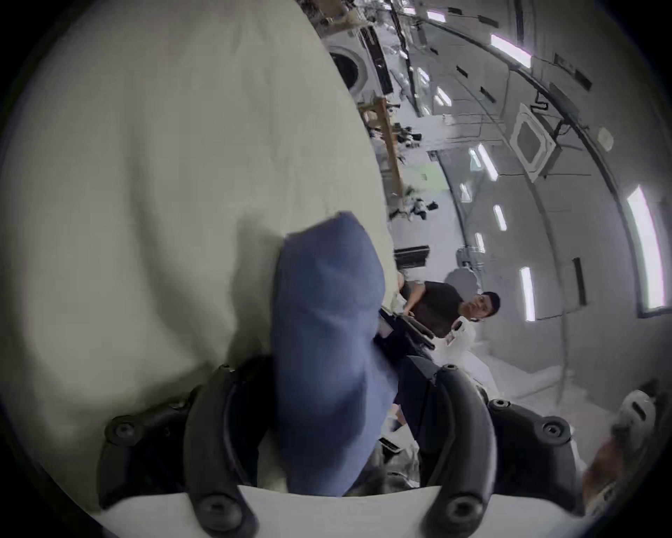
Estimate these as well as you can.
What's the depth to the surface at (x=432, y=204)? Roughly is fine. 13 feet
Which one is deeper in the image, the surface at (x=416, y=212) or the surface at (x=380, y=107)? the surface at (x=416, y=212)
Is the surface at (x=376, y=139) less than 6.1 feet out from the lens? no
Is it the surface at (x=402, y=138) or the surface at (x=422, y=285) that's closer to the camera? the surface at (x=422, y=285)
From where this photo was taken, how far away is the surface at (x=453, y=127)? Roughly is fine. 16 feet
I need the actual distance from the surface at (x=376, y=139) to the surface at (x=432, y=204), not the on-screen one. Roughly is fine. 6 feet
